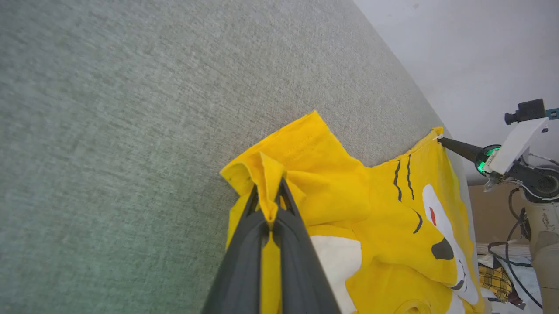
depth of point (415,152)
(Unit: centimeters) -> 26.8 cm.
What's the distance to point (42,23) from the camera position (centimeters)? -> 8.0 cm or so.
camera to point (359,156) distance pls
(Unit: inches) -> Close to 7.5 in.
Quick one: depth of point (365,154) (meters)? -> Around 0.198 m.
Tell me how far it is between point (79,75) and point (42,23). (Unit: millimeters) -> Roughly 24 mm.
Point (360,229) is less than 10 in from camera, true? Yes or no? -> Yes.
